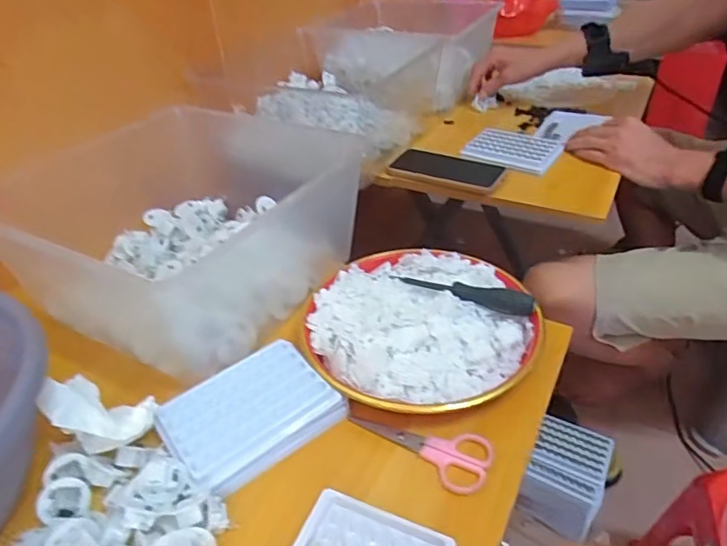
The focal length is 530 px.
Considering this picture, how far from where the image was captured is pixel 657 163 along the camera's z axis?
731mm

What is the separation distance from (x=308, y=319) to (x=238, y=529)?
19.4 cm

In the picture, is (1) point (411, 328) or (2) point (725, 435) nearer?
(1) point (411, 328)

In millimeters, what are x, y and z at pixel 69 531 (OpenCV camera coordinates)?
(-190, 167, 343)

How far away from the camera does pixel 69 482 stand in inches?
15.19

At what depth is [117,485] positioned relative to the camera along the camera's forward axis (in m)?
0.39

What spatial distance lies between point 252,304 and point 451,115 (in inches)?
23.25

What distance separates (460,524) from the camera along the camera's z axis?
14.32 inches

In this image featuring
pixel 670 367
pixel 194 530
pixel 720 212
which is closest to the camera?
pixel 194 530

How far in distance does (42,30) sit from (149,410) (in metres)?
0.52

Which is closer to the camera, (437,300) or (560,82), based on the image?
(437,300)

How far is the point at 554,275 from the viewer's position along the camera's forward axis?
739 millimetres

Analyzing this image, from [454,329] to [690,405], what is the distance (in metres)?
0.76

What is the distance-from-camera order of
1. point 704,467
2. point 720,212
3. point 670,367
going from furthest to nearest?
1. point 670,367
2. point 704,467
3. point 720,212

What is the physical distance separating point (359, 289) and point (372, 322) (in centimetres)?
5.3

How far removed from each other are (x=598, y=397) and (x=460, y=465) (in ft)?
2.50

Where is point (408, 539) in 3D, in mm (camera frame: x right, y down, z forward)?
(30, 177, 353)

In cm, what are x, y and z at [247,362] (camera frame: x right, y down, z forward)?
(-10.0, 7.8, 46.1)

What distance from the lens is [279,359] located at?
463 millimetres

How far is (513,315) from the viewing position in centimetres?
49.6

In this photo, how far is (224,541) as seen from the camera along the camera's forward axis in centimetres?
36.1

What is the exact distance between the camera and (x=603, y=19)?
1359 mm

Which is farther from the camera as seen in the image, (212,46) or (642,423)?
(642,423)
